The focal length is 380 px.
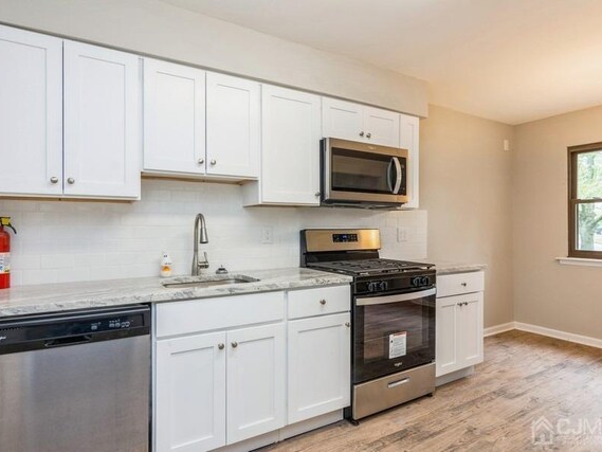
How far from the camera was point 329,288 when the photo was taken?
2.28 m

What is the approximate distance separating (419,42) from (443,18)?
0.30m

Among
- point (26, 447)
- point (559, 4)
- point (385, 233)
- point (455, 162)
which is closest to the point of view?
point (26, 447)

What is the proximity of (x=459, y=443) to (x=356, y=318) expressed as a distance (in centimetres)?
89

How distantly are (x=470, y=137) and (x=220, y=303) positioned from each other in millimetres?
3451

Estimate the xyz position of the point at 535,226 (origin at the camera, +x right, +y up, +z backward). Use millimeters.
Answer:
(2682, 0, -4367)

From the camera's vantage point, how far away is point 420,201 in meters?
3.74

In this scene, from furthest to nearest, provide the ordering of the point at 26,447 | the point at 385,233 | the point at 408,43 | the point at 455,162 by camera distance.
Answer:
1. the point at 455,162
2. the point at 385,233
3. the point at 408,43
4. the point at 26,447

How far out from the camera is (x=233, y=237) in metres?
2.61

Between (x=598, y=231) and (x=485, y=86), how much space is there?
2.02 meters

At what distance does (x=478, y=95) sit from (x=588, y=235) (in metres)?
1.93

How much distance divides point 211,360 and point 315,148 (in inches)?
59.6

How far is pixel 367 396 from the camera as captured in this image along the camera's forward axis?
2387 millimetres

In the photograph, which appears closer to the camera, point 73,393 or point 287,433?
point 73,393

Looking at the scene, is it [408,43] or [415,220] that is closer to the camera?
[408,43]

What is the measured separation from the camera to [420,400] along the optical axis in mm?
2702

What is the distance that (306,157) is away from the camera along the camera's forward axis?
2.57 m

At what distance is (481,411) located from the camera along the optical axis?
256cm

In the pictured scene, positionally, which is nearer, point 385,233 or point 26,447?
point 26,447

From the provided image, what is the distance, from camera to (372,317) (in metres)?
2.42

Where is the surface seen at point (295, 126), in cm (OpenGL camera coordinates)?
(-4, 67, -253)

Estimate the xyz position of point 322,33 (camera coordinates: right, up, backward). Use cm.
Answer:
(13, 122, -240)

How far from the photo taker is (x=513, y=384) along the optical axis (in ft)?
9.76
